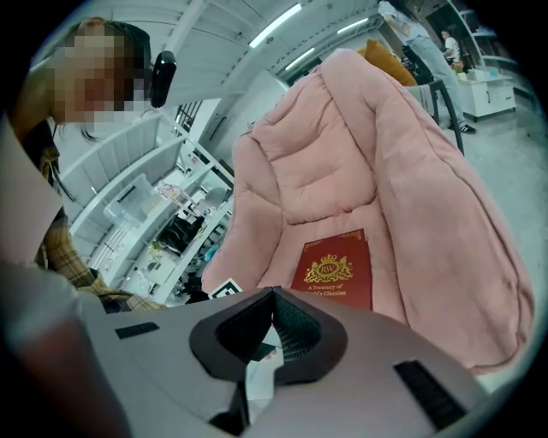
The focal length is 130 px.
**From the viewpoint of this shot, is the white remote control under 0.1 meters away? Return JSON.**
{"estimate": null}

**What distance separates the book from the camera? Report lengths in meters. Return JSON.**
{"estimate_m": 0.25}

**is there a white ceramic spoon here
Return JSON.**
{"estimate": false}

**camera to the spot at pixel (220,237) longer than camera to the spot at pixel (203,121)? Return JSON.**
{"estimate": false}

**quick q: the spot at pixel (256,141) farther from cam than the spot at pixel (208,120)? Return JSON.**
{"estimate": false}

